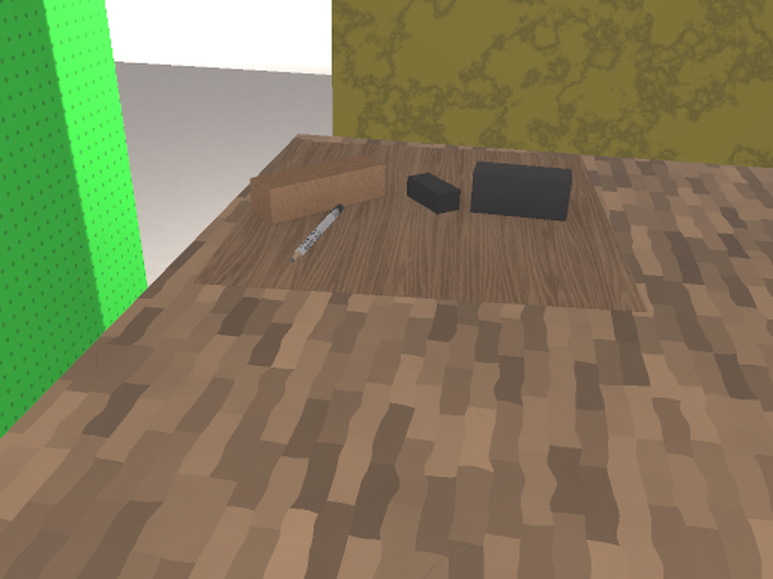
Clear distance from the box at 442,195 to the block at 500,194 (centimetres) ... 1.3
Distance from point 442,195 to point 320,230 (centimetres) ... 15.0
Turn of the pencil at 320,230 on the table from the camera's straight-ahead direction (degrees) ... 15
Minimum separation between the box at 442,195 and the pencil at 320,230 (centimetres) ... 9.1
